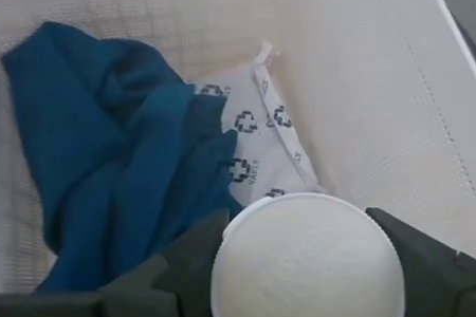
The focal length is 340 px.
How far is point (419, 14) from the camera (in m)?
0.186
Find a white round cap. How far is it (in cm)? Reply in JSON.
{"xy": [307, 277], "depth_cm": 7.9}
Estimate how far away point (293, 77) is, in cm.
34.3
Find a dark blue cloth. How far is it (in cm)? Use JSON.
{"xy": [114, 145], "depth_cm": 24.0}
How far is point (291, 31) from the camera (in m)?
0.325
